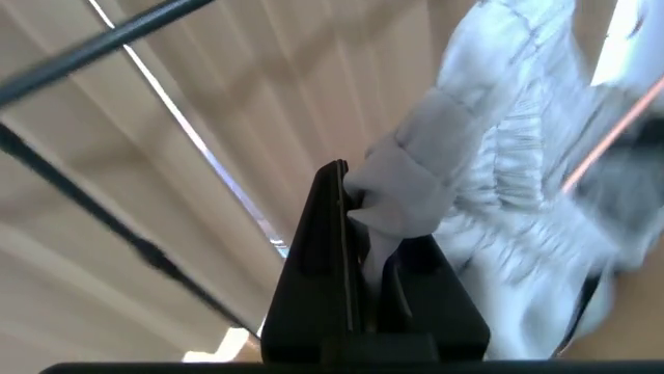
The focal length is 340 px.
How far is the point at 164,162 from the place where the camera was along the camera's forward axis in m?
0.769

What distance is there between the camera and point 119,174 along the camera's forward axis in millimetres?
727

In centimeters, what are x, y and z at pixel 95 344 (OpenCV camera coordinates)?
(-69.8, 47.0, 99.4)

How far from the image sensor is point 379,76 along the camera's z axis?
0.853 meters

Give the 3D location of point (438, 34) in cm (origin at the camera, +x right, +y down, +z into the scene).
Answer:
(27.6, -38.6, 85.3)

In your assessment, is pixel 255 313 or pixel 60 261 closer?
pixel 60 261

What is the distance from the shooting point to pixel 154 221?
816 millimetres

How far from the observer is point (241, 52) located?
0.692 meters

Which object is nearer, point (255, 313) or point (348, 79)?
point (348, 79)

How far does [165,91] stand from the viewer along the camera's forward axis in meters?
0.666

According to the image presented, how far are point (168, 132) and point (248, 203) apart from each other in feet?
0.897

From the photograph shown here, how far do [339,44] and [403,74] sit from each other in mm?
206

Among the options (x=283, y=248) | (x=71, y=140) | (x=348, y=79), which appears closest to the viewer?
(x=71, y=140)

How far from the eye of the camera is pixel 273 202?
955mm

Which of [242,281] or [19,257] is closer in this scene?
[19,257]

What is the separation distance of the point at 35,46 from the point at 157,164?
29.9cm

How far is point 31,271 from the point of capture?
77.6 cm

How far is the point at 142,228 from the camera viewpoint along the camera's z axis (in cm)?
80.2

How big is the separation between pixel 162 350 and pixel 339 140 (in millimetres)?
946

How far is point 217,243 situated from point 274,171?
27.9cm

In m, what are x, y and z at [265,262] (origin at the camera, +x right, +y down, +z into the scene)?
(-0.205, 0.238, 1.069)

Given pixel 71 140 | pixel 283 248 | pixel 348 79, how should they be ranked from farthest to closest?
pixel 283 248 → pixel 348 79 → pixel 71 140

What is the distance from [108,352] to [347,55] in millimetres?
1128
